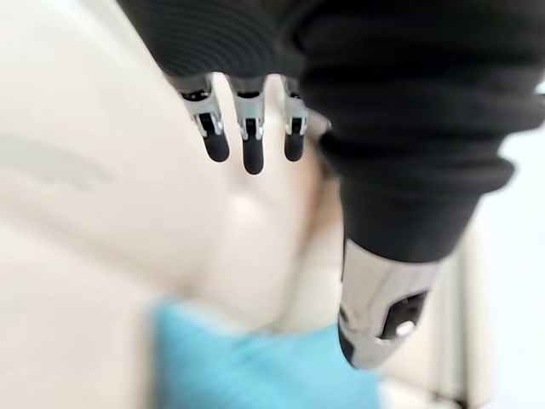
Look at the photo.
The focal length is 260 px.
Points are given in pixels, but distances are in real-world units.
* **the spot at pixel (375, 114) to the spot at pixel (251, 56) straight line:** 1.9 inches.
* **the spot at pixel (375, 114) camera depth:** 2.5 inches.
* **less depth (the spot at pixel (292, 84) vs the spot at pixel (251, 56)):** The spot at pixel (251, 56).
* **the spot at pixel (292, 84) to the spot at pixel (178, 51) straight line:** 2.7 inches.
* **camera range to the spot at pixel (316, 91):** 2.8 inches.
